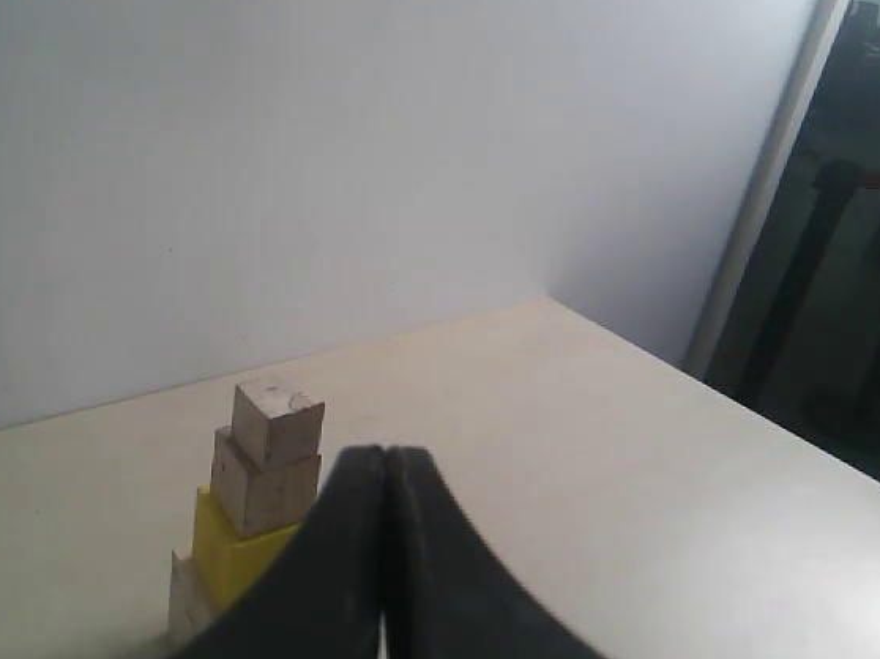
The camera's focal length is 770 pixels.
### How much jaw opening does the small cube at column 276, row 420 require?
5 cm

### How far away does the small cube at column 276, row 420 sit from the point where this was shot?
44 cm

